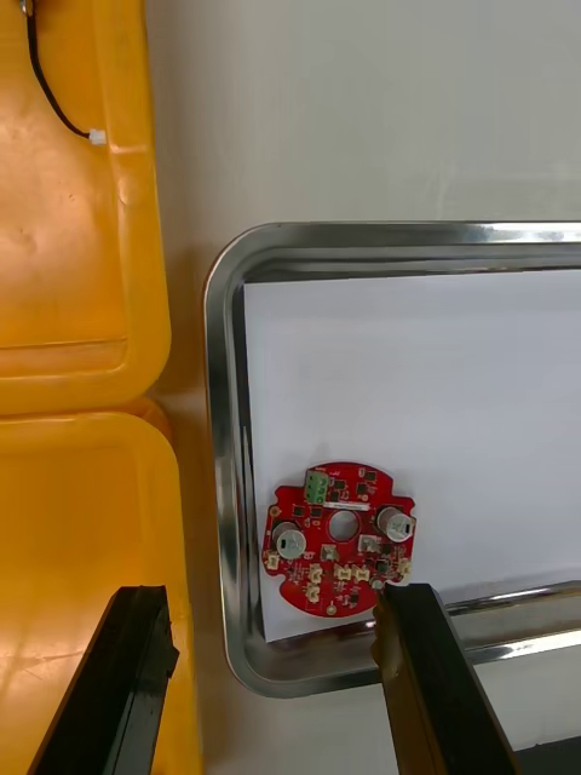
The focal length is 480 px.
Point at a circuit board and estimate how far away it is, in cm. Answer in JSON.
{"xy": [335, 541], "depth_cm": 27.7}
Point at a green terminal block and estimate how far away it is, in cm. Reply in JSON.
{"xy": [315, 488], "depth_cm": 27.2}
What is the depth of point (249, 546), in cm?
26.8
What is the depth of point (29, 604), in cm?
25.7
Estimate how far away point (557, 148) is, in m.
0.27
